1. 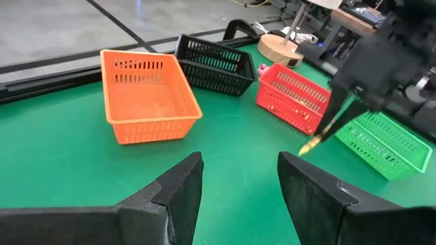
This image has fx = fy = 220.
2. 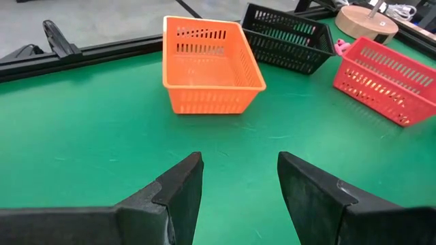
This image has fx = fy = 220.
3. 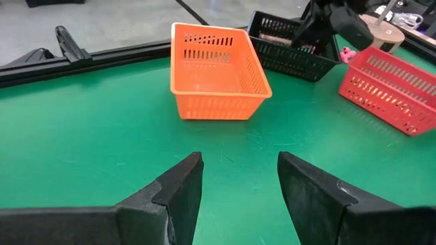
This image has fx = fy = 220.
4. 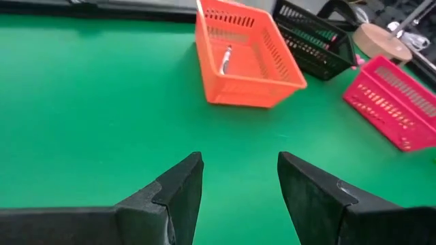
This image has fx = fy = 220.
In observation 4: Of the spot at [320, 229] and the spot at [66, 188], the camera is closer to the spot at [320, 229].
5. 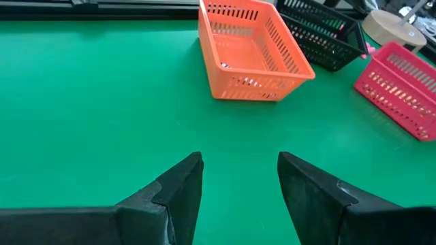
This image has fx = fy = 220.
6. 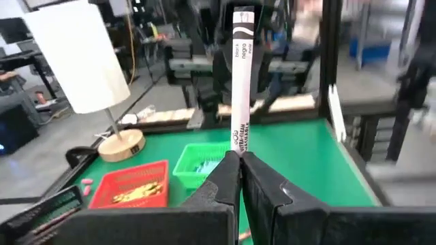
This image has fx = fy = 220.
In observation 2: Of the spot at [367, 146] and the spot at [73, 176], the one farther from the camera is the spot at [367, 146].
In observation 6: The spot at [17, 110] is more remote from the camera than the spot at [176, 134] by 68in.
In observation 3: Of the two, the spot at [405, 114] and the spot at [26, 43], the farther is the spot at [26, 43].
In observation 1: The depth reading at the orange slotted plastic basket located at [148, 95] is 15in.
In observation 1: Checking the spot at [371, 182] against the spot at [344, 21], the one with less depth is the spot at [371, 182].
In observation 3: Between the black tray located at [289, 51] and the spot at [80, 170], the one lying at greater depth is the black tray located at [289, 51].
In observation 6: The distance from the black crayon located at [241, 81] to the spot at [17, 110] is 130in.
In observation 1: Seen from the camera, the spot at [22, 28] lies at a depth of 58in.
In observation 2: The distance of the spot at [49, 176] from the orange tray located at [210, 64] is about 10in.
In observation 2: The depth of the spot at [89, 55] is 12in.
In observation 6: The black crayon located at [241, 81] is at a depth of 4in.
